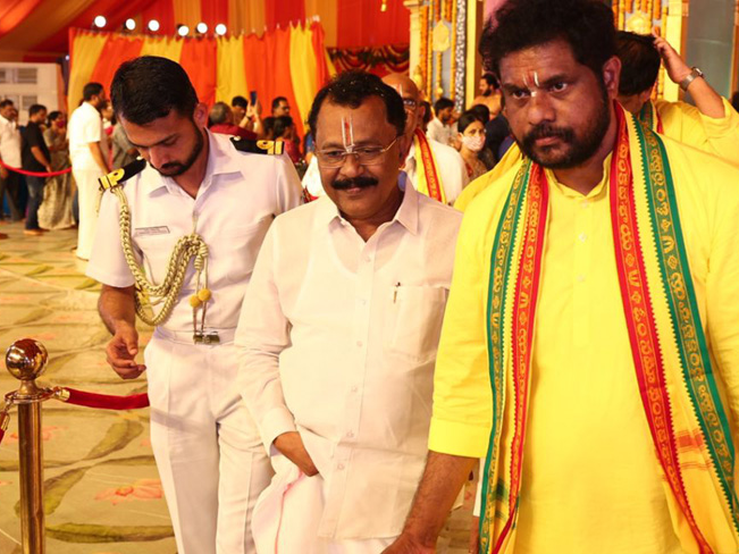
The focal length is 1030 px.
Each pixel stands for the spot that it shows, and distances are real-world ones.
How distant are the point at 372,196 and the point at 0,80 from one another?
61.7 feet

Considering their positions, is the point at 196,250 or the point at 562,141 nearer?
the point at 562,141

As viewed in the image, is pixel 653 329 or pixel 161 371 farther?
pixel 161 371

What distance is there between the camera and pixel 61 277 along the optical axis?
30.4 feet

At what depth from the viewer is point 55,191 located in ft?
42.0

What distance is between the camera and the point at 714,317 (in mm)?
1629

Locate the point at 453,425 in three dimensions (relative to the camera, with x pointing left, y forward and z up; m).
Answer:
(-0.15, 1.86, -0.27)

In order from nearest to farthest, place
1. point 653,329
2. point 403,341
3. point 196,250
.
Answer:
point 653,329
point 403,341
point 196,250

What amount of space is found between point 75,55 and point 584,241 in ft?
53.8

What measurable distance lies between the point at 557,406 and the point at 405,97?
13.3 feet

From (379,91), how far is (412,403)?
67cm

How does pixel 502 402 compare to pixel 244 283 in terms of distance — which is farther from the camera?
pixel 244 283

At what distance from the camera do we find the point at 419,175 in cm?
424

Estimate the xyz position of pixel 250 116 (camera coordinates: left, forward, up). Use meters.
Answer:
(1.50, 12.91, 2.03)

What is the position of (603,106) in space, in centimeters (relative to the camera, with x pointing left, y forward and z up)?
(-39, 169, 28)

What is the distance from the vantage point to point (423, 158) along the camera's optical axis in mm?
4173

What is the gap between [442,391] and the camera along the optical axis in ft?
6.17

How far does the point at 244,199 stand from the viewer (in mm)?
2832

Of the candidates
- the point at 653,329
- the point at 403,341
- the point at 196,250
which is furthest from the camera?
the point at 196,250

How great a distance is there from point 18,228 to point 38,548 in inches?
448

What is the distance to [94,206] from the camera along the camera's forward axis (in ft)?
32.0

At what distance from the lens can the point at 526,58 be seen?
5.47 ft

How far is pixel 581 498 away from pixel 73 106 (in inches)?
622
